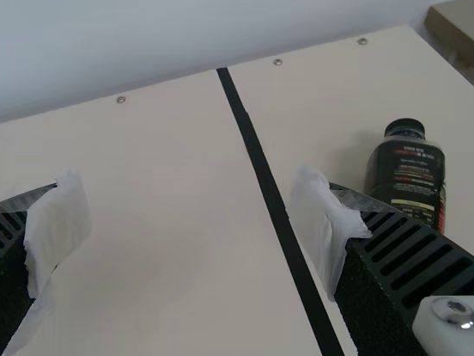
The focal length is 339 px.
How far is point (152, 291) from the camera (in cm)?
35.1
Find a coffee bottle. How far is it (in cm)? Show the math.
Position in the image: (407, 175)
Endpoints: (375, 148), (445, 184)
Size in pixels = √((445 - 375)² + (184 - 148)²) = 79 px
Physical size ≈ 6.9 cm
Distance = focal length × physical size / size in pixels = 339 × 6.9 / 79 = 29.6 cm
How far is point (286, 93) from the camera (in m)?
0.49
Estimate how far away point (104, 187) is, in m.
0.43
